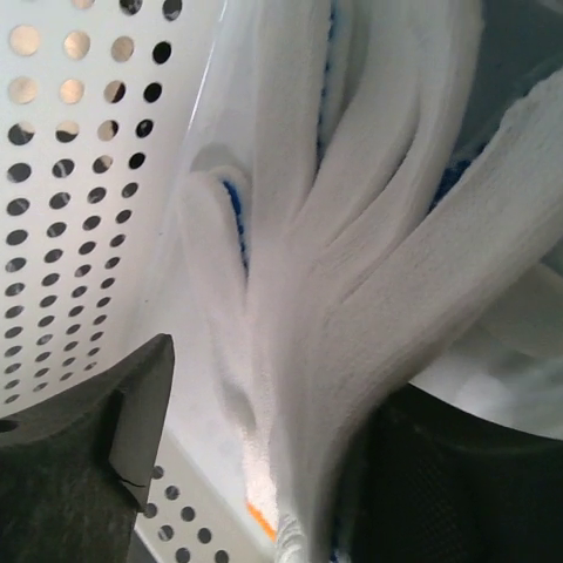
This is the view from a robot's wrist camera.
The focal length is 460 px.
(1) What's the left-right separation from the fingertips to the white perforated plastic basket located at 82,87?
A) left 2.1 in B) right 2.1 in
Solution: A
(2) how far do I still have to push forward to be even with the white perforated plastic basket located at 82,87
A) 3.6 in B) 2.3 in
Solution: B
